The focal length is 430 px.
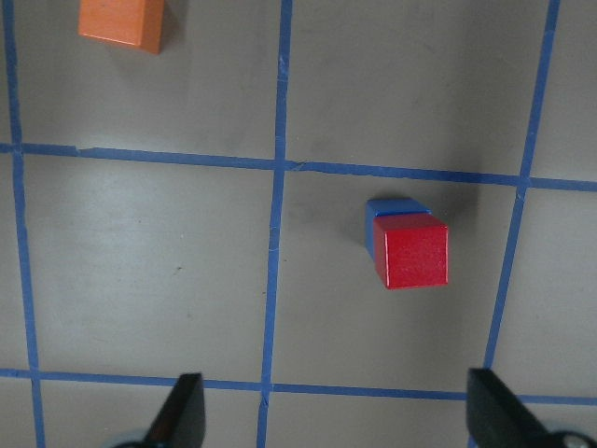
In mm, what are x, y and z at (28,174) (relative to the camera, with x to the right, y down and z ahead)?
(-256, -47, 408)

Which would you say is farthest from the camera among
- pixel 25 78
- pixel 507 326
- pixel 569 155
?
pixel 507 326

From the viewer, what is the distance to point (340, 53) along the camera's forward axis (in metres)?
0.388

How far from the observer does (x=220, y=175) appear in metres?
0.412

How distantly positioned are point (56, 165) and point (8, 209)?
0.066 metres

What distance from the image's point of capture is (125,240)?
1.393 ft

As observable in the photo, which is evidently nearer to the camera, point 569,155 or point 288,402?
point 569,155

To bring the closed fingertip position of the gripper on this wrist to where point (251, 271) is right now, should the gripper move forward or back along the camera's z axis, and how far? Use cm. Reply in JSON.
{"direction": "forward", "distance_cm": 27.5}

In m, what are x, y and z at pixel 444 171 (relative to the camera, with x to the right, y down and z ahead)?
(0.138, -0.051, 0.416)

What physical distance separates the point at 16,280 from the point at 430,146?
0.427 meters

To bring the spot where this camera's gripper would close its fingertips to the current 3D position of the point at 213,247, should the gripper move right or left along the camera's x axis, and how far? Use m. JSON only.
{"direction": "left", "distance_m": 0.098}

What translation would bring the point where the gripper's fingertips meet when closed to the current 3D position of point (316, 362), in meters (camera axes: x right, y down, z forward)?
(0.005, 0.089, 0.300)

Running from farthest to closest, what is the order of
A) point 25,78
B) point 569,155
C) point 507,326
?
point 507,326, point 569,155, point 25,78

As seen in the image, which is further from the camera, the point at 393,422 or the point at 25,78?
the point at 393,422

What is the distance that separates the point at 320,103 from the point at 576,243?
0.293 m

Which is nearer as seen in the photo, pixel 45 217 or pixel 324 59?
pixel 324 59

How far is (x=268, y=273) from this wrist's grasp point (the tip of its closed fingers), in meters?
0.279

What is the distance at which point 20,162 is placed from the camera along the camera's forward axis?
40.5 cm

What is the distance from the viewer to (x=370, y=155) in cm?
41.1

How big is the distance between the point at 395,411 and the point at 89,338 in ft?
1.102

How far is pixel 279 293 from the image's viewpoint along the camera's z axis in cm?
44.1

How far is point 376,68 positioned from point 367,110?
0.123 ft

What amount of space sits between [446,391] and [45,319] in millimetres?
429

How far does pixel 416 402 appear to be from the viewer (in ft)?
1.554

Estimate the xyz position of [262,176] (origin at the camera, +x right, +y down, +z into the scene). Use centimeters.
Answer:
(-3.6, -4.5, 41.3)

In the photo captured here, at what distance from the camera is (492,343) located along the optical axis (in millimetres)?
459

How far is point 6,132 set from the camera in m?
0.398
